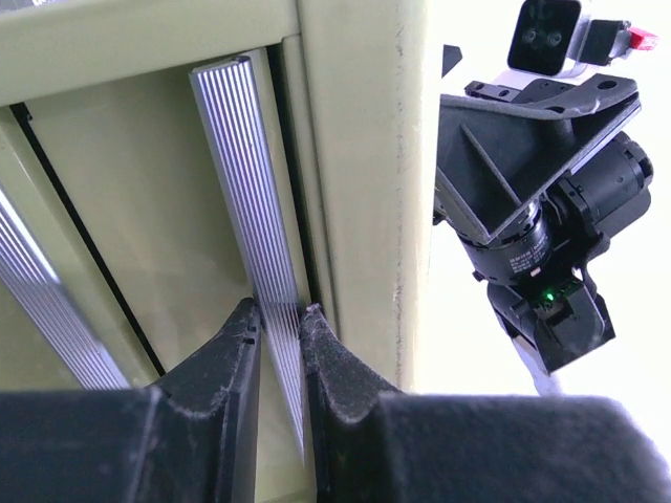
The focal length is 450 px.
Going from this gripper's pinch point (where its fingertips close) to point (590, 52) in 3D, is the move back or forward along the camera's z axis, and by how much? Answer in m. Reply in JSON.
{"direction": "forward", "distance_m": 0.133}

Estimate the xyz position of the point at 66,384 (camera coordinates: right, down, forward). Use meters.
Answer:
(-0.094, 0.046, 0.147)

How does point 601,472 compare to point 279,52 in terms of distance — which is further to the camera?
point 279,52

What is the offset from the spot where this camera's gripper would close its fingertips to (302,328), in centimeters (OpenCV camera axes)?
(1.0, 0.1, -2.7)

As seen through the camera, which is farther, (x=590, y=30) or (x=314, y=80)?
(x=590, y=30)

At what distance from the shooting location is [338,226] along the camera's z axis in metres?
0.126

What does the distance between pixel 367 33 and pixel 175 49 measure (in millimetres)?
41

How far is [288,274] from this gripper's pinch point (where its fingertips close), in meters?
0.021

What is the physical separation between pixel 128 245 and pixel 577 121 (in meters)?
0.208

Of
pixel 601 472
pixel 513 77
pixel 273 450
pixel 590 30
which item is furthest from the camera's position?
pixel 513 77

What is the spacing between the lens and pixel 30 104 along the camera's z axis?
0.098m

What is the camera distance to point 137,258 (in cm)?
13.1

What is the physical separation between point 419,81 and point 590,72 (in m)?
0.231

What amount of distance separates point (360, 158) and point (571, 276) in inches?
10.81

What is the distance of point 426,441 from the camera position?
3.3 centimetres

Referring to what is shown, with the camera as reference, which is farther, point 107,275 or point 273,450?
point 273,450

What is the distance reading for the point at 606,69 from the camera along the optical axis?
0.937ft

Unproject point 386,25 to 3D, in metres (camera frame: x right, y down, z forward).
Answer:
(0.011, -0.048, 0.098)

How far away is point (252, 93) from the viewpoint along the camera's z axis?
101mm

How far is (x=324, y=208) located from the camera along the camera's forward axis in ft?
0.405

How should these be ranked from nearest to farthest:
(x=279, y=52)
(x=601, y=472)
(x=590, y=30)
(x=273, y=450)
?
(x=601, y=472)
(x=279, y=52)
(x=273, y=450)
(x=590, y=30)

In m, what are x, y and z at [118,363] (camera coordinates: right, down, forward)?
(-0.072, 0.037, 0.143)

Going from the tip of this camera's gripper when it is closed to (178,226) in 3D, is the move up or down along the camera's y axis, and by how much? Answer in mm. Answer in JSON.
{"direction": "up", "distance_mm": 26}

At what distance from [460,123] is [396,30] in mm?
108

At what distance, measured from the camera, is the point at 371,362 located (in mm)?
158

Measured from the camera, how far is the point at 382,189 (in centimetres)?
12.3
